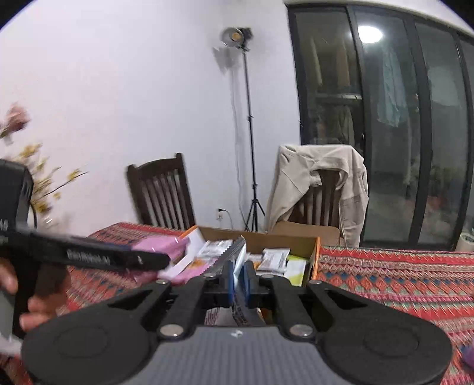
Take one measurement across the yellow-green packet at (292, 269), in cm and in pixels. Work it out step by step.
Real size ≈ 4.2 cm
Endpoints: (285, 268), (304, 273)
Size in pixels = sqrt((304 - 285)^2 + (273 - 268)^2) = 20 px
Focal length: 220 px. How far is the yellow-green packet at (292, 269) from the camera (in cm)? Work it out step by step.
Depth = focal length * real size / size in pixels = 220 * 4.2 / 20 = 46.2 cm
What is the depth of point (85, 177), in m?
0.697
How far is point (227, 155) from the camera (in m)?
1.688
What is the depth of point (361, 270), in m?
0.442
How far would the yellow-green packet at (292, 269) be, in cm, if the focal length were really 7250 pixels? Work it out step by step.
Depth = focal length * real size / size in pixels = 7250 * 4.2 / 20 = 1522.5 cm
